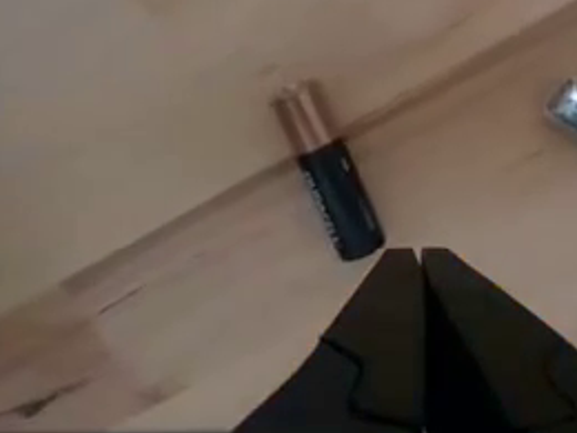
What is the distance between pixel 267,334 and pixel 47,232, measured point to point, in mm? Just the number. 69
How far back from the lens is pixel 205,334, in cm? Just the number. 21.6
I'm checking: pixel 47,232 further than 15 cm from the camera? yes
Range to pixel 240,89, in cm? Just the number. 19.7
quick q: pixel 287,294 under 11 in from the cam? yes
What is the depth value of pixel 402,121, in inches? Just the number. 7.7
